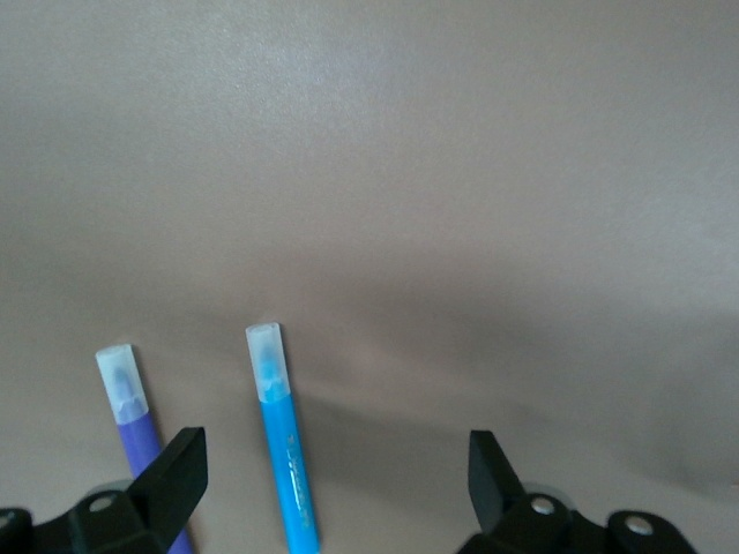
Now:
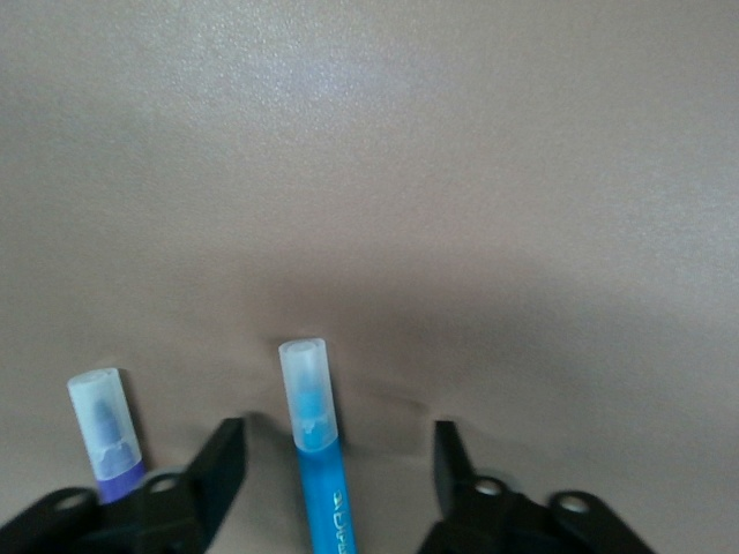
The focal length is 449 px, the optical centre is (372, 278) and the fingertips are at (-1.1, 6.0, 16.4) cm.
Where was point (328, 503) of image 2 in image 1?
[283, 441]
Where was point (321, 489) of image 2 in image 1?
[278, 431]
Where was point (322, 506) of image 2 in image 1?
[279, 444]
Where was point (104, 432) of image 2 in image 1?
[121, 390]
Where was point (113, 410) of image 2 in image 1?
[128, 375]
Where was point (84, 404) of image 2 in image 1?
[107, 370]
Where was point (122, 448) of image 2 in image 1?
[135, 402]
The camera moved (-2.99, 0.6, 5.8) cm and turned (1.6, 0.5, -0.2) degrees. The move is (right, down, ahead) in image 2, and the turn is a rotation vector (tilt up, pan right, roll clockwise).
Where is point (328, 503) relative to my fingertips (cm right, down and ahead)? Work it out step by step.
Match in image 1: (283, 441)
Lens distortion: small
With the camera's turn undone = (283, 441) rotated by (-1.6, -0.5, 0.2) degrees = (277, 455)
Disparity in x = 277 − 328 = -51 px
Pixels from centre = 277 − 372 = -95 px
Depth = (focal length × move right − pixels from centre × move ahead) / disparity = (449 × (-2.99) − (-95) × 5.8) / (-51) = (-1342.51 − (-551)) / (-51) = -791.51 / (-51) = 15.5 cm
Right of the camera = (x − centre x) × depth / focal length = (328 − 372) × 15.5 / 449 = -1.5 cm
Down from the camera = (y − centre y) × depth / focal length = (503 − 278) × 15.5 / 449 = 7.8 cm
Offset = (right, down, depth) − fingertips = (-1.5, 7.8, 15.5) − (-1.1, 6.0, 16.4) = (-0.4, 1.8, -0.9) cm
Between the fingers? maybe
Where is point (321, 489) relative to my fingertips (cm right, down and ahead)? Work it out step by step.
Match in image 1: (278, 431)
Lens distortion: small
With the camera's turn undone = (278, 431) rotated by (-1.6, -0.5, 0.2) degrees = (272, 445)
Disparity in x = 272 − 321 = -49 px
Pixels from centre = 272 − 372 = -100 px
Depth = (focal length × move right − pixels from centre × move ahead) / disparity = (449 × (-2.99) − (-100) × 5.8) / (-49) = (-1342.51 − (-580)) / (-49) = -762.51 / (-49) = 15.6 cm
Right of the camera = (x − centre x) × depth / focal length = (321 − 372) × 15.6 / 449 = -1.8 cm
Down from the camera = (y − centre y) × depth / focal length = (489 − 278) × 15.6 / 449 = 7.3 cm
Offset = (right, down, depth) − fingertips = (-1.8, 7.3, 15.6) − (-1.1, 6.0, 16.4) = (-0.7, 1.3, -0.8) cm
Between the fingers? maybe
